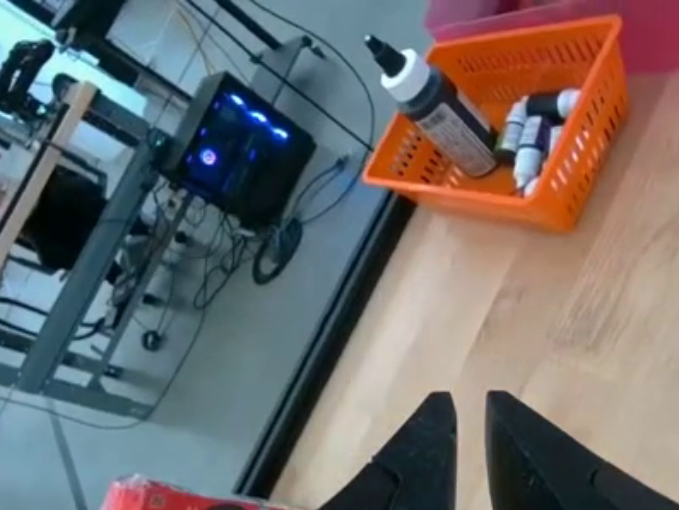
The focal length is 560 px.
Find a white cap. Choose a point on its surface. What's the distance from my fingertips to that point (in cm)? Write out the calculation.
Where the fingertips would meet: at (464, 410), depth ≈ 11.0 cm
White cap: at (406, 83), depth ≈ 32.1 cm
Ahead = object depth - fingertip depth = 32.1 - 11.0 = 21.1 cm
Right of the fingertips ≈ -1.4 cm
Down from the fingertips ≈ -15.3 cm
Distance = √(ahead² + right² + down²) = √(21.1² + (-1.4)² + (-15.3)²) = 26.1 cm
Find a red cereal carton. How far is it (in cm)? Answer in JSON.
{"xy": [147, 505], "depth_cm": 28.7}
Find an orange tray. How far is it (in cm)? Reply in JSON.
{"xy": [508, 65], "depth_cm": 35.0}
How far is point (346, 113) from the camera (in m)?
2.376
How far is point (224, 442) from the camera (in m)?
2.039
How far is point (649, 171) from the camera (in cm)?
30.1
